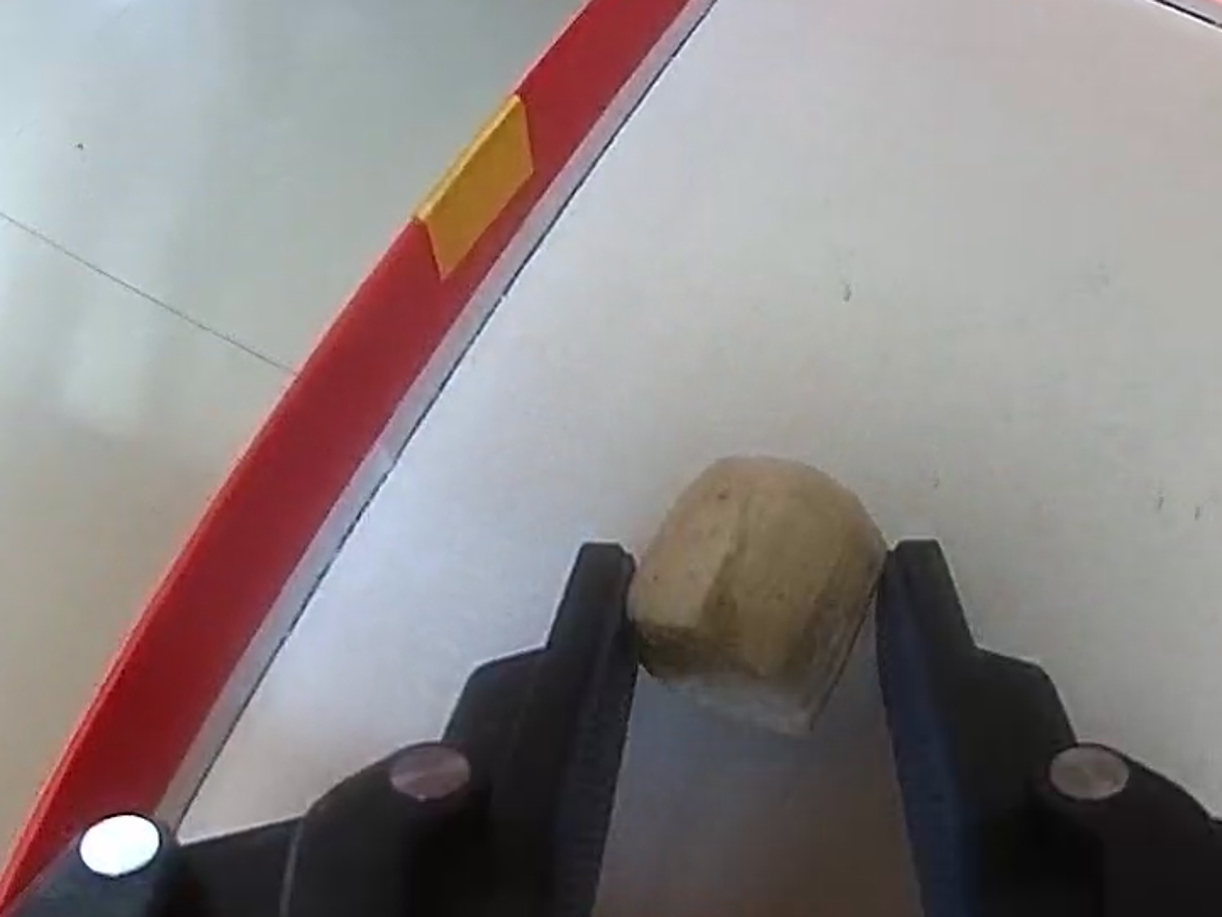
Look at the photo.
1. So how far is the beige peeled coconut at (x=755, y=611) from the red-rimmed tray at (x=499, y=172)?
about 7.2 cm
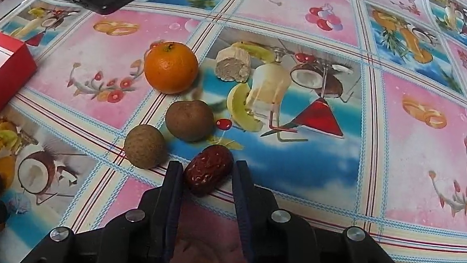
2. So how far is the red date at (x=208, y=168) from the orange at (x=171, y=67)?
about 6.6 cm
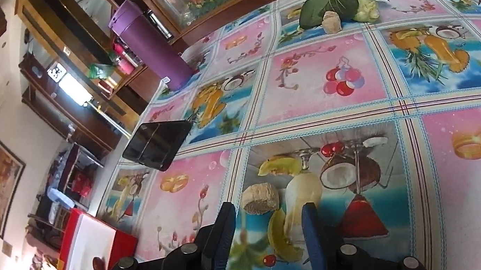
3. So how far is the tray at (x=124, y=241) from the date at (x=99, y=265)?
about 8.4 cm
